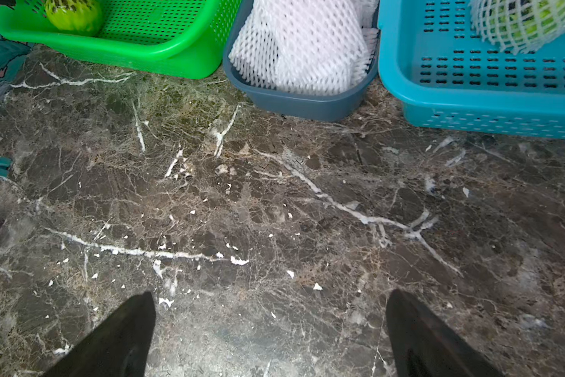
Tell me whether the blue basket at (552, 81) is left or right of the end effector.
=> Should be right.
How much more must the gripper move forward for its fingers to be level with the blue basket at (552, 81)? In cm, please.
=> 19.5 cm in the pointing direction.
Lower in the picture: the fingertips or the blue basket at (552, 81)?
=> In the picture, the fingertips appear lower than the blue basket at (552, 81).
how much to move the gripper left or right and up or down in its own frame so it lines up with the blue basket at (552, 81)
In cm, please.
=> Move 27.5 cm to the right and 4.0 cm up.
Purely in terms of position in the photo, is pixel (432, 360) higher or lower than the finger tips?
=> In the photo, pixel (432, 360) appears lower than the finger tips.
